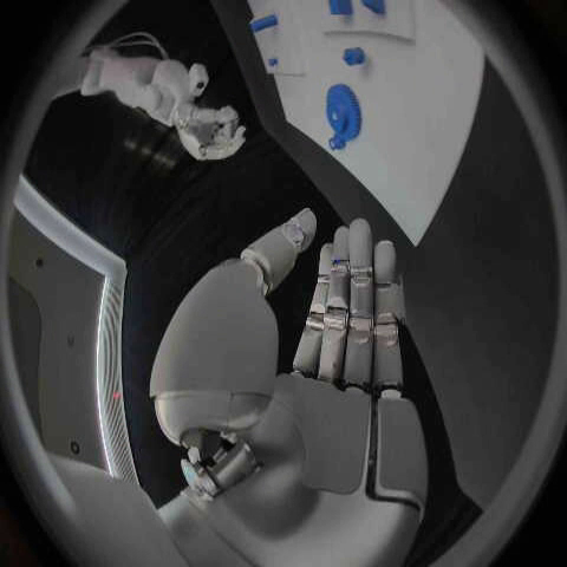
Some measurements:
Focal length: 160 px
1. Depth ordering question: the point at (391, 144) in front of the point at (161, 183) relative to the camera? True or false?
True
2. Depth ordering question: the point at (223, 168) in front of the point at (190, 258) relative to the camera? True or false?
False
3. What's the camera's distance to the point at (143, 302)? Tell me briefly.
Approximately 0.927 m.
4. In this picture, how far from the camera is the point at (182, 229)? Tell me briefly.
About 0.971 m.
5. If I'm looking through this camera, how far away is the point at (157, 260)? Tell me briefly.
Estimated at 0.982 m.
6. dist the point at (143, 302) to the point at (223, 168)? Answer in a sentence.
I'd say 1.005 m.
